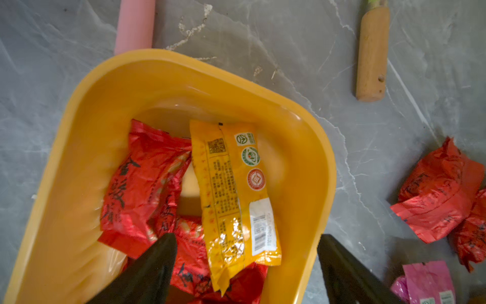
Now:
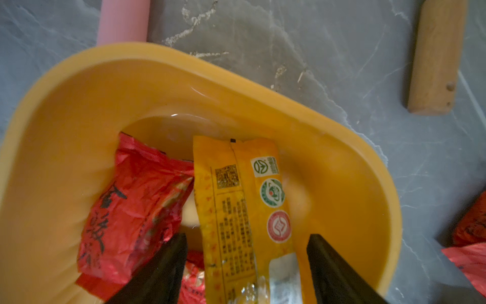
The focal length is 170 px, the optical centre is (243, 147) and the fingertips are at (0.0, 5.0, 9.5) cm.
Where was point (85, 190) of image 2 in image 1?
[107, 164]
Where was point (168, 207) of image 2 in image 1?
[172, 173]
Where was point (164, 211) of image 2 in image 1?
[170, 175]
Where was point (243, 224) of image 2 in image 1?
[229, 177]
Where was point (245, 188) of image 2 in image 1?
[230, 153]
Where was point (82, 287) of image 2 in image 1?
[103, 243]
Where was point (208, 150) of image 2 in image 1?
[201, 129]
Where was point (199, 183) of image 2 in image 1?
[195, 151]
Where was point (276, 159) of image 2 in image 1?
[253, 134]
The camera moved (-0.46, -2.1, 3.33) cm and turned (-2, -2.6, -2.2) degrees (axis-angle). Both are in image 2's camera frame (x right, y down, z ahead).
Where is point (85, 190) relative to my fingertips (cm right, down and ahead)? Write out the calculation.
In image 1: (107, 164)
Lens distortion: small
Corrected for the turn = (107, 164) rotated by (2, 2.6, 2.2) degrees = (119, 153)
Disparity in y = 153 - 190 = -37 px
Pixels from centre = 153 - 147 = 6 px
Depth = (focal length * move down - pixels from centre * move ahead) / disparity = (170 * (-2.1) - 6 * 3.33) / (-37) = (-357 - 19.98) / (-37) = -376.98 / (-37) = 10.2 cm
Right of the camera ~ -9.5 cm
Down from the camera ~ 2.4 cm
From the fingertips = (right, down, depth) - fingertips = (-9.5, 2.4, 10.2) - (0.0, 5.0, 9.5) = (-9.5, -2.6, 0.7) cm
Is that point where the fingertips would close? no
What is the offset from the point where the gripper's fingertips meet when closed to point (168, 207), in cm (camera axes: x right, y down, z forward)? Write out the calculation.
In image 1: (172, 173)
Lens distortion: small
Corrected for the turn = (172, 173) rotated by (2, 2.6, 2.2) degrees = (180, 164)
Disparity in y = 164 - 207 = -43 px
Pixels from centre = 164 - 147 = 17 px
Depth = (focal length * move down - pixels from centre * move ahead) / disparity = (170 * (-2.1) - 17 * 3.33) / (-43) = (-357 - 56.61) / (-43) = -413.61 / (-43) = 9.6 cm
Right of the camera ~ -4.3 cm
Down from the camera ~ 3.2 cm
From the fingertips = (right, down, depth) - fingertips = (-4.3, 3.2, 9.6) - (0.0, 5.0, 9.5) = (-4.3, -1.8, 0.1) cm
Is that point where the fingertips would close? maybe
